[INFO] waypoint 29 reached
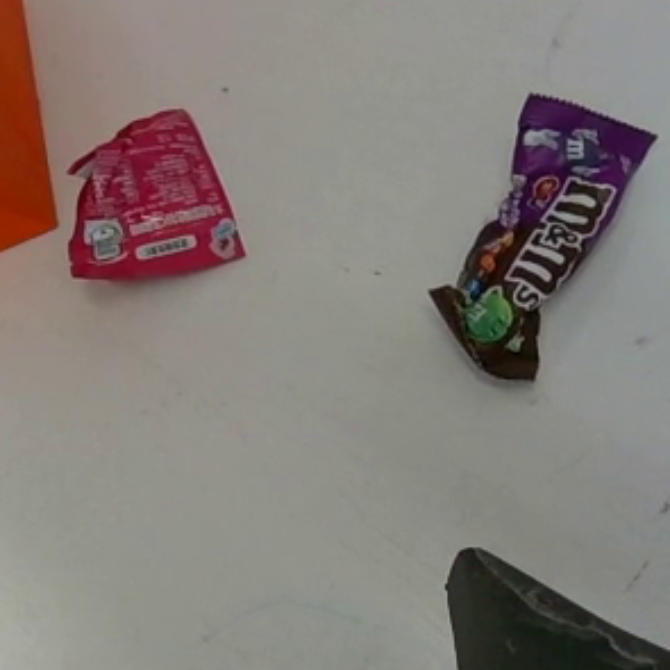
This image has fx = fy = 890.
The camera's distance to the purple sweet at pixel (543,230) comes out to 0.388 metres.
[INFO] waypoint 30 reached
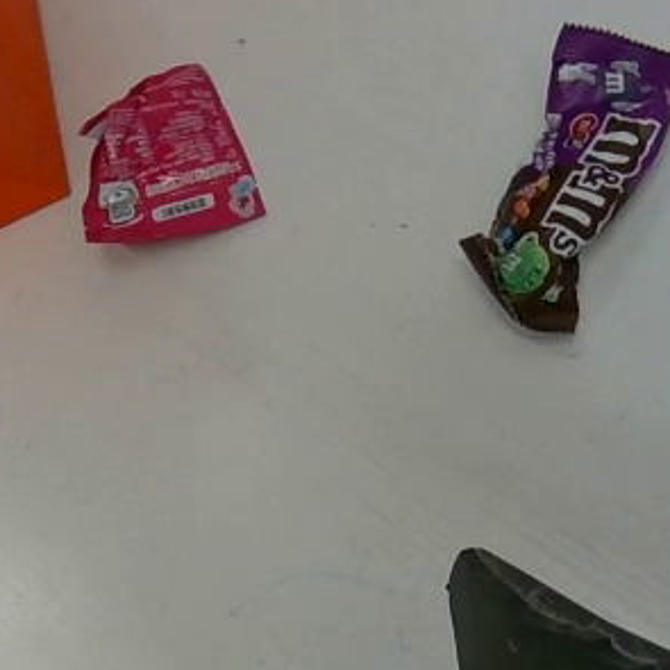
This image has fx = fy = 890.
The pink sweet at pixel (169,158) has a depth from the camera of 0.454 metres.
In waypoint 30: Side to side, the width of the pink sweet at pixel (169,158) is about 0.081 metres.
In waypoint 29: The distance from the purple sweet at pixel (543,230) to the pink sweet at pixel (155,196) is 0.201 metres.
